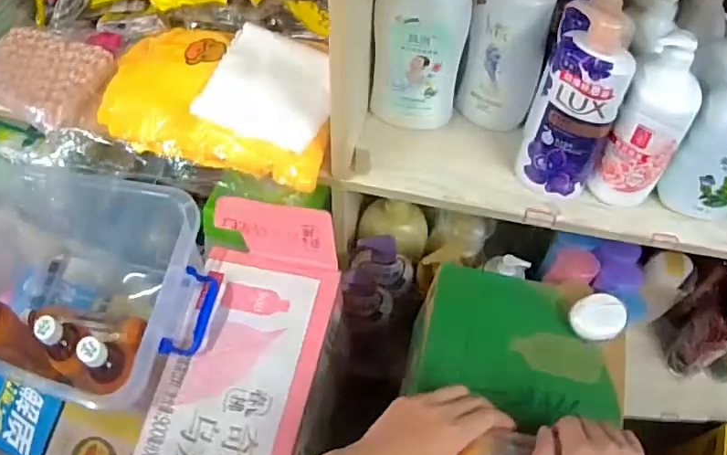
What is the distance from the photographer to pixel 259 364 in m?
0.589

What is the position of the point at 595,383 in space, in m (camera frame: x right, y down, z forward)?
(0.239, 0.166, 0.534)

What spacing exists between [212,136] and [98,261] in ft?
1.456

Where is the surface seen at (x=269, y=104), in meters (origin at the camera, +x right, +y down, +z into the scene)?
(-0.108, -0.140, 0.630)

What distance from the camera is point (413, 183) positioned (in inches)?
25.90

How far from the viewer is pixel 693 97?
1.702ft

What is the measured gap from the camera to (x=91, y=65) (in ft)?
2.323

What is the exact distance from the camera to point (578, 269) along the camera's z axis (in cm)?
79.9

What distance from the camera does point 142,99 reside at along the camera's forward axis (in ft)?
2.077

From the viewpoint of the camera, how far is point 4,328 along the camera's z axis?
604mm

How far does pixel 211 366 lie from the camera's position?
59.0 centimetres

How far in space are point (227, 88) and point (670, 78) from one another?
19.59 inches

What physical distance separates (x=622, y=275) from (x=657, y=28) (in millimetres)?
369

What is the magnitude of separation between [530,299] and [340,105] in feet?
0.957

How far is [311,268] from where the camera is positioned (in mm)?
635

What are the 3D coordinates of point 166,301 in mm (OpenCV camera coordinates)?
(-212, 84, 583)
